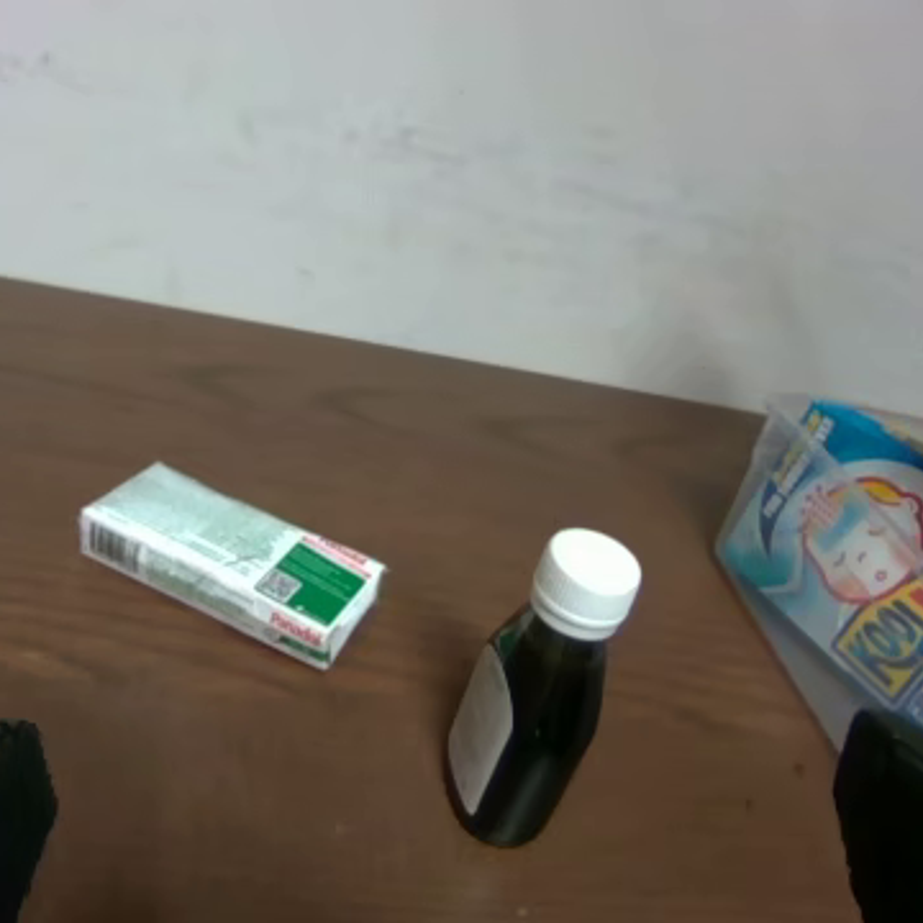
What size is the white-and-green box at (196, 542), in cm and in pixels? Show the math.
Actual size ~ 12.2 cm
Opposite edges: (104, 497), (358, 620)
Size in pixels = sqrt((358 - 104)**2 + (620 - 497)**2) = 282 px
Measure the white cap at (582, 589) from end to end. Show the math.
Actual size ~ 3.4 cm
Opposite edges: (561, 632), (609, 536)
Size in pixels = sqrt((609 - 561)**2 + (632 - 536)**2) = 107 px
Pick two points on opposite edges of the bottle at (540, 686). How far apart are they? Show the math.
Actual size ~ 4.2 cm
Opposite edges: (477, 661), (599, 710)
Size in pixels = sqrt((599 - 477)**2 + (710 - 661)**2) = 131 px
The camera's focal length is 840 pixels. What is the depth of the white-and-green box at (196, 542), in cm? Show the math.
Distance = focal length * actual size / size in pixels = 840 * 12.2 / 282 = 36.3 cm
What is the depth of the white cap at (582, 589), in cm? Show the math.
Distance = focal length * actual size / size in pixels = 840 * 3.4 / 107 = 26.7 cm
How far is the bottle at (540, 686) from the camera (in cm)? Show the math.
Distance = focal length * actual size / size in pixels = 840 * 4.2 / 131 = 26.9 cm
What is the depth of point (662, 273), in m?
0.614
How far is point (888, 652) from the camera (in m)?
0.353
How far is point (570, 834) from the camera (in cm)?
30.1
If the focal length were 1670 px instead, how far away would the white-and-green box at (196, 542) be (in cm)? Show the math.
Distance = focal length * actual size / size in pixels = 1670 * 12.2 / 282 = 72.2 cm
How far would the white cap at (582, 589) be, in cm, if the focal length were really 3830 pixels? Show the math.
Distance = focal length * actual size / size in pixels = 3830 * 3.4 / 107 = 121.7 cm
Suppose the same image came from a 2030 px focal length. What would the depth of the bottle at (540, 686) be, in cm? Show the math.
Distance = focal length * actual size / size in pixels = 2030 * 4.2 / 131 = 65.1 cm
